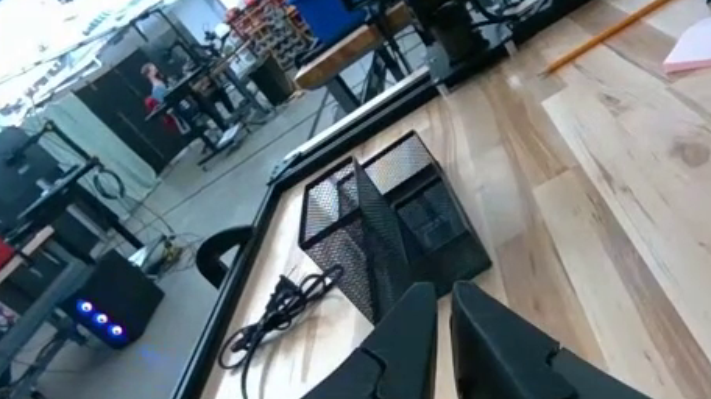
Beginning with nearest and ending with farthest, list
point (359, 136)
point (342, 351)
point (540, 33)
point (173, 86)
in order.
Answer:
point (342, 351)
point (540, 33)
point (359, 136)
point (173, 86)

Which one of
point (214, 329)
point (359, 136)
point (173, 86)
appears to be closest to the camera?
point (214, 329)

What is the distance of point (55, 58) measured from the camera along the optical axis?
4.832 metres

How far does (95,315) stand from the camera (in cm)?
332.0

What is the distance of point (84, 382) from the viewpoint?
336.3 cm

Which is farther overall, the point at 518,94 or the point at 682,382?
the point at 518,94

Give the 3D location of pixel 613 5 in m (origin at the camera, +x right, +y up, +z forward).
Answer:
(0.313, 0.236, 0.593)

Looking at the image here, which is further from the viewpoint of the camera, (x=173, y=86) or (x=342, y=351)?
(x=173, y=86)

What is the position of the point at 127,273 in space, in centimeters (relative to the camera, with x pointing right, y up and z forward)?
(-154.2, -50.9, 357.1)

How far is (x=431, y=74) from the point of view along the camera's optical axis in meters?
0.752

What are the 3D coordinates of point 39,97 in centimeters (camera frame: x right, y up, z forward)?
(-275.1, 88.9, 472.6)

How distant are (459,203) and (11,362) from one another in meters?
3.543

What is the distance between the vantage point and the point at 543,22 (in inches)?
26.52

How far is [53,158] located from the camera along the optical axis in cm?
418.0

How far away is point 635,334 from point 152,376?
9.782 ft

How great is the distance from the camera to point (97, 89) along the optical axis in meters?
5.105

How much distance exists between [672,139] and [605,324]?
16.8 centimetres

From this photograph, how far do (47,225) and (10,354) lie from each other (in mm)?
1000

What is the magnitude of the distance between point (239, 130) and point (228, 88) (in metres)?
0.452

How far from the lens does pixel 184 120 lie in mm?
5468

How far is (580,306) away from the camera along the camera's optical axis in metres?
0.298

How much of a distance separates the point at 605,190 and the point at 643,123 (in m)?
0.076

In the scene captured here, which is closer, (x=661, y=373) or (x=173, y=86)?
(x=661, y=373)
